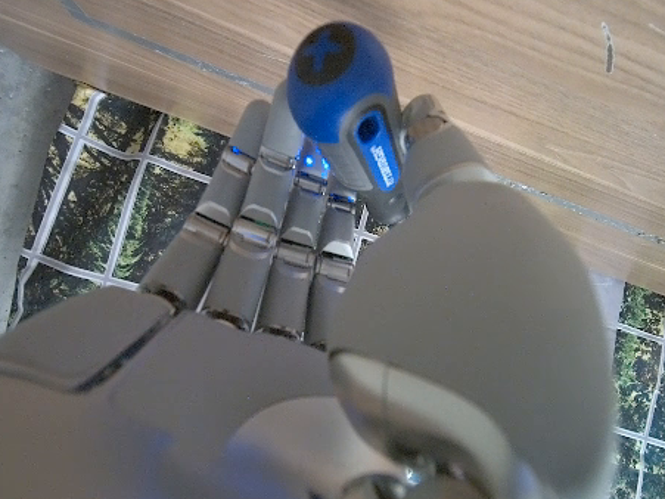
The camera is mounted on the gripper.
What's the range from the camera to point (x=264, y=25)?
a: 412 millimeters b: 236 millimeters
b
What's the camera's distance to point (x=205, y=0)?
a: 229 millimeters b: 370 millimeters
a
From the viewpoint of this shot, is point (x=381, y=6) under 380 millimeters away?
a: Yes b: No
a
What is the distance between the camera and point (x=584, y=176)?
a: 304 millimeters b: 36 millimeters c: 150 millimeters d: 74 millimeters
a
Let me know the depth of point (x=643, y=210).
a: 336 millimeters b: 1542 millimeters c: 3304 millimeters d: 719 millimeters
a
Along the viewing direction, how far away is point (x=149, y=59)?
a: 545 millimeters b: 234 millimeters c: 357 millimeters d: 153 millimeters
c
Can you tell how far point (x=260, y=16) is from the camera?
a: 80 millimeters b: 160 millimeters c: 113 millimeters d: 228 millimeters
d
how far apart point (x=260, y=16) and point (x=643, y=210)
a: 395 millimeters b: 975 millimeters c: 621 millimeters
a
